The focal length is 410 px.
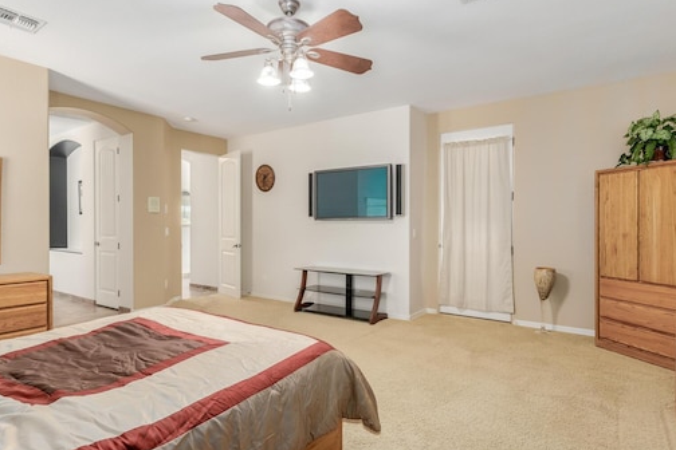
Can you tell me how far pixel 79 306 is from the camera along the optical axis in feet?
19.4

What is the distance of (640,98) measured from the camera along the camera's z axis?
4.04m

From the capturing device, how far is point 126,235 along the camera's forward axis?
539 centimetres

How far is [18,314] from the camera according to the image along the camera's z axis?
10.7 ft

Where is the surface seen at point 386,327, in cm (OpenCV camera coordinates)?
(56, 118, 469)

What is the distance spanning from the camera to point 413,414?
8.60 feet

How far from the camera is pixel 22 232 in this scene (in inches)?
144

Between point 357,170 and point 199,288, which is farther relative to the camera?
point 199,288

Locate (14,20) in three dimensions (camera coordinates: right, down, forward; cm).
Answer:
(-227, -143, 286)

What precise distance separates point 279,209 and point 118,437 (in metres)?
5.19

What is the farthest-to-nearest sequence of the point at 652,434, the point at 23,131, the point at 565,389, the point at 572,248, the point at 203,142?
the point at 203,142
the point at 572,248
the point at 23,131
the point at 565,389
the point at 652,434

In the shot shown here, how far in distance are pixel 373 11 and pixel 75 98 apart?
369 cm

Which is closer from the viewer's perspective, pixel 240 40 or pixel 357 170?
pixel 240 40

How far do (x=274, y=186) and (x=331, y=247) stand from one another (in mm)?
1420

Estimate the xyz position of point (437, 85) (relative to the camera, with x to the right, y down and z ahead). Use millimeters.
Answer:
(1033, -1448, 4225)

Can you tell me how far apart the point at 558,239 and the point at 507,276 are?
69 centimetres

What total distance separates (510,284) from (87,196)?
6023mm

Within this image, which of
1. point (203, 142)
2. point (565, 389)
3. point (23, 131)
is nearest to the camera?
point (565, 389)

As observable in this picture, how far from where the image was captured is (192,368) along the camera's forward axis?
5.39 ft

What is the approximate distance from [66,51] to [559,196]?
4938 millimetres

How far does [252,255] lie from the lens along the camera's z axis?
664 centimetres

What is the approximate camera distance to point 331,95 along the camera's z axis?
15.0 feet

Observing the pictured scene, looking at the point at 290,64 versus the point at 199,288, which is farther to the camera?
the point at 199,288
